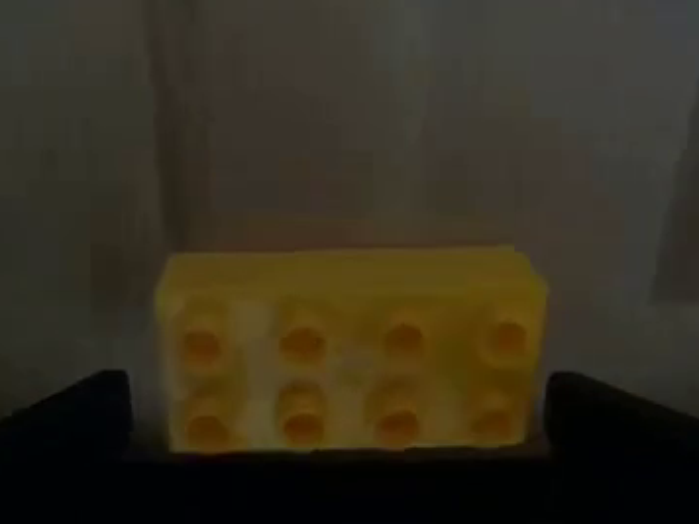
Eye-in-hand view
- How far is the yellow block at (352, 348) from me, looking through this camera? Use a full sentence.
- Measured from the camera, the yellow block at (352, 348) is 10.6 centimeters away.
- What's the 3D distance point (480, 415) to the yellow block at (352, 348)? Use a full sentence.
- The 3D distance between point (480, 415) and the yellow block at (352, 348) comes to 2.5 centimeters.
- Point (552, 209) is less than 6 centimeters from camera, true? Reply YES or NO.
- NO.
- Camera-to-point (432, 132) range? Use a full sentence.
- The picture puts point (432, 132) at a depth of 11.4 centimeters.
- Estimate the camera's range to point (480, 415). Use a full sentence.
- From the viewpoint of this photo, point (480, 415) is 11.1 centimeters away.
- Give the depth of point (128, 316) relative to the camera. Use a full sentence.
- Relative to the camera, point (128, 316) sits at a depth of 12.3 centimeters.
